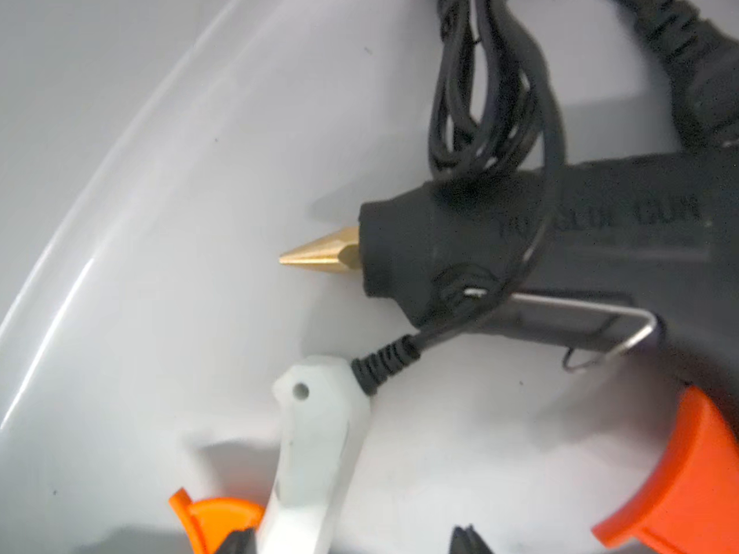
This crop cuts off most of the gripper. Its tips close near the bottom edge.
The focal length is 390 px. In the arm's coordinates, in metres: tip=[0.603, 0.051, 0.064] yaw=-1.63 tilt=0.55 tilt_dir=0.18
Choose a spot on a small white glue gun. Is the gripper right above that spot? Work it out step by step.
Small white glue gun: at (315, 466)
Going straight down, the gripper lands at: (367, 499)
Error right in the picture: about -0.011 m
Error up in the picture: about 0.015 m
Picture right, in the arm's axes = (cos(yaw), sin(yaw)) = (cos(-1.63), sin(-1.63)) = (-0.059, -0.998)
Picture up, in the arm's axes = (-sin(yaw), cos(yaw)) = (0.998, -0.059)
Move = error right * picture right + error up * picture up = -0.011 * (-0.059, -0.998) + 0.015 * (0.998, -0.059) = (0.016, 0.010) m
Target = tip + move = (0.603, 0.051) + (0.016, 0.010) = (0.619, 0.061) m
Distance to move = sqrt(0.016^2 + 0.010^2) = 0.019 m
Lined up (within 0.02 m)? 0.019 < 0.02, so yes
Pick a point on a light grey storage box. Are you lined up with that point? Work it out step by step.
Light grey storage box: at (44, 226)
Going straight down, the gripper lands at: (367, 499)
Error right in the picture: about -0.101 m
Error up in the picture: about 0.081 m
Picture right, in the arm's axes = (cos(yaw), sin(yaw)) = (cos(-1.63), sin(-1.63)) = (-0.059, -0.998)
Picture up, in the arm's axes = (-sin(yaw), cos(yaw)) = (0.998, -0.059)
Move = error right * picture right + error up * picture up = -0.101 * (-0.059, -0.998) + 0.081 * (0.998, -0.059) = (0.087, 0.096) m
Target = tip + move = (0.603, 0.051) + (0.087, 0.096) = (0.690, 0.147) m
Distance to move = sqrt(0.087^2 + 0.096^2) = 0.130 m
Lined up (within 0.02 m)? 0.130 >= 0.02, so no
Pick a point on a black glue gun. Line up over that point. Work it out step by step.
Black glue gun: at (646, 255)
Going straight down, the gripper lands at: (367, 499)
Error right in the picture: about 0.065 m
Error up in the picture: about 0.065 m
Picture right, in the arm's axes = (cos(yaw), sin(yaw)) = (cos(-1.63), sin(-1.63)) = (-0.059, -0.998)
Picture up, in the arm's axes = (-sin(yaw), cos(yaw)) = (0.998, -0.059)
Move = error right * picture right + error up * picture up = 0.065 * (-0.059, -0.998) + 0.065 * (0.998, -0.059) = (0.061, -0.069) m
Target = tip + move = (0.603, 0.051) + (0.061, -0.069) = (0.664, -0.018) m
Distance to move = sqrt(0.061^2 + (-0.069)^2) = 0.092 m
Lined up already (within 0.02 m)? 0.092 >= 0.02, so no
